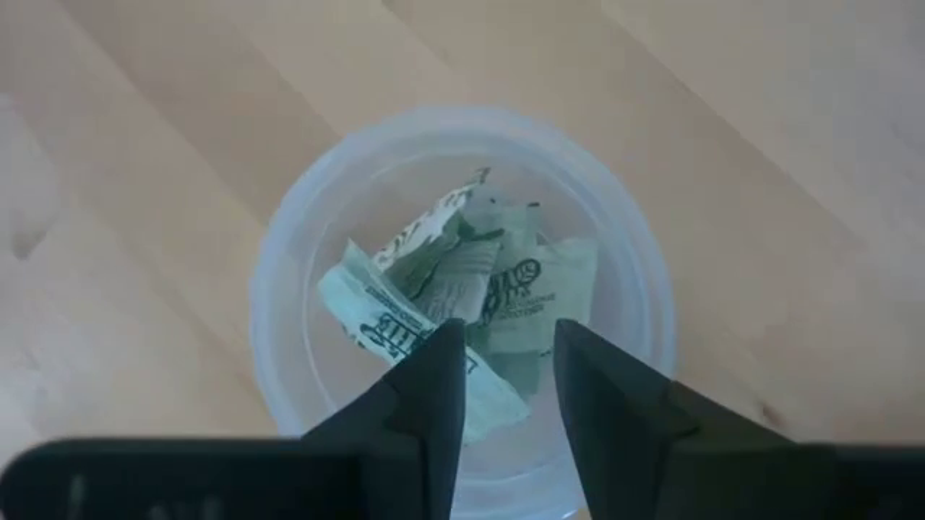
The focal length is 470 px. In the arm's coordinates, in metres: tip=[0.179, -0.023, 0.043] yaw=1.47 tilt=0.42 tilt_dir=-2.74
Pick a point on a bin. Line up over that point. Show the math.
Bin: pixel (463, 289)
Where the gripper would land: (514, 328)
Offset right in the image ≈ -0.013 m
Offset up in the image ≈ 0.011 m
Image right, in the arm's axes = (cos(yaw), sin(yaw)) = (cos(1.47), sin(1.47)) = (0.101, 0.995)
Image up, in the arm's axes = (-sin(yaw), cos(yaw)) = (-0.995, 0.101)
Move = offset right × image right + offset up × image up = -0.013 × (0.101, 0.995) + 0.011 × (-0.995, 0.101) = (-0.012, -0.012) m
Target = tip + move = (0.179, -0.023) + (-0.012, -0.012) = (0.167, -0.035) m
Distance to move = √((-0.012)² + (-0.012)²) = 0.017 m
Lined up already (within 0.02 m)? 0.017 < 0.02, so yes
